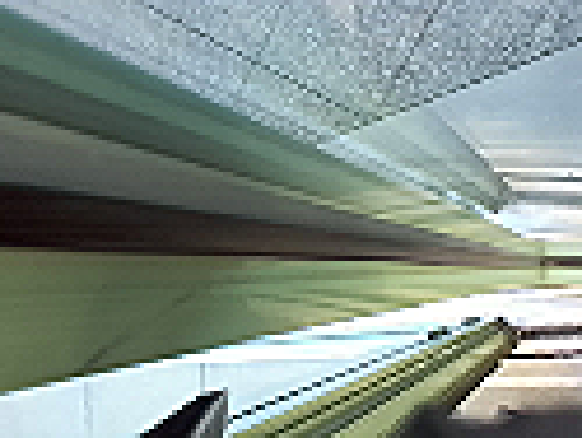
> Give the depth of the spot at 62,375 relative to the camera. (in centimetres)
Roughly 15.3 centimetres.
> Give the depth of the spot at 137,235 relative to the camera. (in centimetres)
Roughly 16.1 centimetres.
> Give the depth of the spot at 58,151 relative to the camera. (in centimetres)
Roughly 15.0 centimetres.
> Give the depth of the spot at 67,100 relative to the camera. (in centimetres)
Roughly 17.2 centimetres.
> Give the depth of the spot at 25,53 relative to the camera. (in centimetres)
Roughly 16.1 centimetres.
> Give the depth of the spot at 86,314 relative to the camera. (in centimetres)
Roughly 16.1 centimetres.
